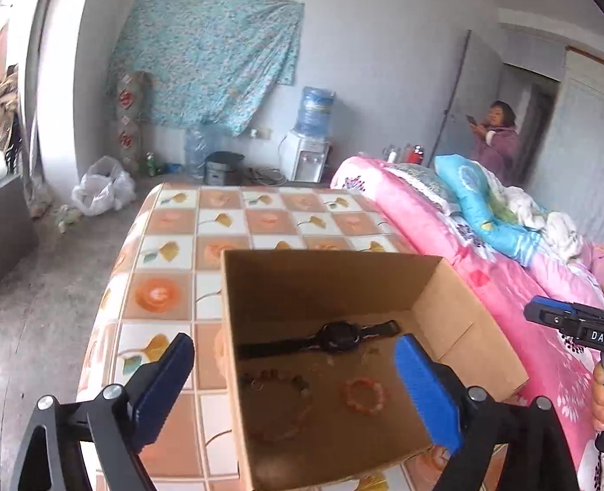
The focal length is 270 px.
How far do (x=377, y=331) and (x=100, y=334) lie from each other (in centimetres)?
37.3

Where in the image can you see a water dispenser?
[309,148]

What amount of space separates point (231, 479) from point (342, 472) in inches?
4.29

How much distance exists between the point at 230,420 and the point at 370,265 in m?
0.239

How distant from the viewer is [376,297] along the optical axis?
364 mm

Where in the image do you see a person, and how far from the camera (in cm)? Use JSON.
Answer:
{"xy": [499, 139], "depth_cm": 137.0}

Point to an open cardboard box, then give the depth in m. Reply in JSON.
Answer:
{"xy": [318, 278], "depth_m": 0.312}

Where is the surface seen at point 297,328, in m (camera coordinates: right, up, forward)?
(-0.006, -0.107, 0.335)

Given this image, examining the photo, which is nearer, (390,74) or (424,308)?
(424,308)

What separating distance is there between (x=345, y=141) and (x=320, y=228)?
71.51 inches

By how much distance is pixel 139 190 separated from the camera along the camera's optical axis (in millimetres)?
1477

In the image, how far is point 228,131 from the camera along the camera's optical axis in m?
1.823

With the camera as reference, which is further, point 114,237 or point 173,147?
point 173,147

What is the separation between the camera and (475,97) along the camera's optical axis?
198.4 cm

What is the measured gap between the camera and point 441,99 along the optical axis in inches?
79.91

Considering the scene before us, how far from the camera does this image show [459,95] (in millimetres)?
1950

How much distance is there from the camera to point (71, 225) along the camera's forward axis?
1.065 metres

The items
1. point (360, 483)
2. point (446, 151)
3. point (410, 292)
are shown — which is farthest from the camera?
point (446, 151)

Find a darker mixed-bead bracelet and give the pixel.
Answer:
[281, 403]

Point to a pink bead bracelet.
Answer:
(363, 396)

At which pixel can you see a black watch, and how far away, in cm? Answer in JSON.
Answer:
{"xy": [337, 337], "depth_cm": 31.8}

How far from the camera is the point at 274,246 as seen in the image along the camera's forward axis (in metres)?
0.477

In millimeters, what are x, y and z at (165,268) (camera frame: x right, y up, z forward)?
(-207, -32, 368)
